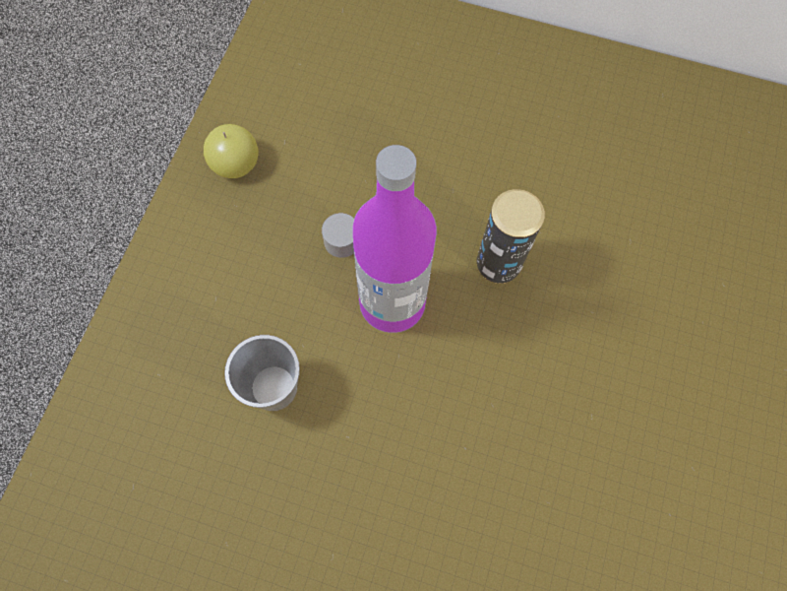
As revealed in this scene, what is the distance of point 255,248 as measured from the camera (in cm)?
82.2

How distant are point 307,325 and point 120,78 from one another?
1443mm

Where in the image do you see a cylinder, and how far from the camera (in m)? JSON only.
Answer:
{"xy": [338, 234], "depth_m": 0.795}

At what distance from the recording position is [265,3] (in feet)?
3.12

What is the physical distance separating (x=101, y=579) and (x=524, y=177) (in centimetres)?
64.7

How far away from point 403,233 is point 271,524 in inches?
13.46

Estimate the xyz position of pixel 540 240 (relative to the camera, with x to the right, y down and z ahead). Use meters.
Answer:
(0.176, -0.065, 0.830)

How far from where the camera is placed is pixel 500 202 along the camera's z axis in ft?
2.29

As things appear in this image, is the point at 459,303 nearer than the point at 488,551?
No

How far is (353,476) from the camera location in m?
0.73

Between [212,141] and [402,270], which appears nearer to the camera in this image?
[402,270]

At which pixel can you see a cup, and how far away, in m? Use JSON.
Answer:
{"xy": [263, 372], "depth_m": 0.765}

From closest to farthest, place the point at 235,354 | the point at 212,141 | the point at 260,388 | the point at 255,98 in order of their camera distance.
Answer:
the point at 235,354
the point at 260,388
the point at 212,141
the point at 255,98

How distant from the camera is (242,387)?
0.72 m

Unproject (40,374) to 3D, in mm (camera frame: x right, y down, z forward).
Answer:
(-821, 184, 1616)

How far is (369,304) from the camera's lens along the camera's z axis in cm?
72.8

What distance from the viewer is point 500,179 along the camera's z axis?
0.86 meters

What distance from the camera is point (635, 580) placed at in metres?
0.70

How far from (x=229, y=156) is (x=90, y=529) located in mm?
429
